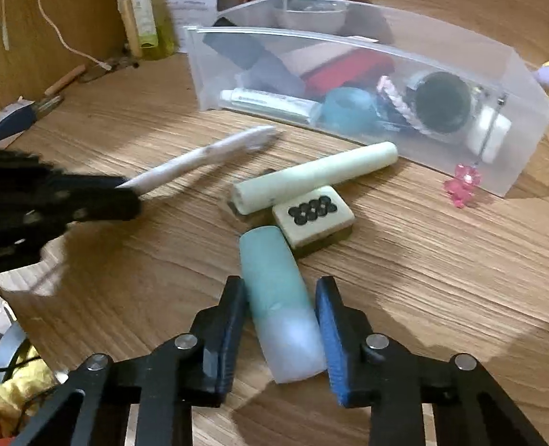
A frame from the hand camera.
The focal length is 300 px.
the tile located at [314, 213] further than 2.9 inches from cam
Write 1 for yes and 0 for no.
1
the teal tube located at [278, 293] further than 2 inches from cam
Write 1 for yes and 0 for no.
1
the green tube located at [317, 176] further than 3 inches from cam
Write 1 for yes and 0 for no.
1
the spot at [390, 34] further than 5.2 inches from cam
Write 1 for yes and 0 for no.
1
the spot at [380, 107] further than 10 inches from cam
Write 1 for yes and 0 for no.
0
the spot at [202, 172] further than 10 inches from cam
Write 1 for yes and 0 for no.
0
